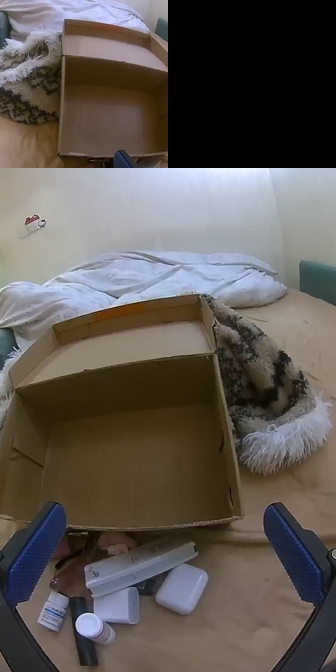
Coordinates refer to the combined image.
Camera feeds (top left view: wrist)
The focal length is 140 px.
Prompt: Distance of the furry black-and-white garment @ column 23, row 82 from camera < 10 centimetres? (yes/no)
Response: no

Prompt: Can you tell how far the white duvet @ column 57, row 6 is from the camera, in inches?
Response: Around 20.9 inches.

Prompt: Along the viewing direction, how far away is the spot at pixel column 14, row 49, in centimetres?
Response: The spot at pixel column 14, row 49 sits about 35.7 centimetres away.

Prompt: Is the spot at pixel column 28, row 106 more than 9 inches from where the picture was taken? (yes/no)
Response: yes

